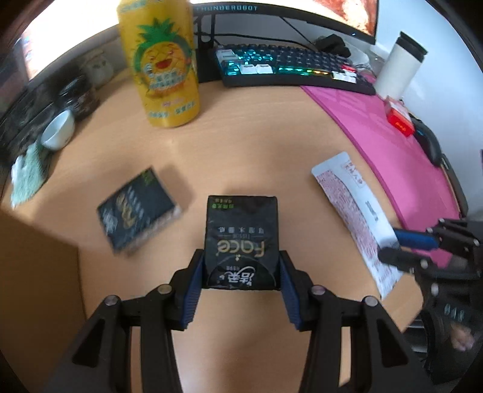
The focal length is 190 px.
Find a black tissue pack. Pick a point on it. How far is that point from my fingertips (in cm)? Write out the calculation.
Where the fingertips would meet: at (239, 253), depth ≈ 13.1 cm
Black tissue pack: at (242, 225), depth ≈ 10.9 cm
Forward = object depth - fingertip depth = 10.9 - 13.1 = -2.2 cm
Right of the fingertips ≈ 0.2 cm
Down from the fingertips ≈ -2.2 cm
Straight-line distance = √(forward² + right² + down²) = √((-2.2)² + 0.2² + (-2.2)²) = 3.1 cm
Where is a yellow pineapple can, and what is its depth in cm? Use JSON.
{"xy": [168, 53], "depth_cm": 10.1}
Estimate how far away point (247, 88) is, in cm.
21.9
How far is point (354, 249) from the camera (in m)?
0.138
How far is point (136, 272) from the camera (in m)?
0.122
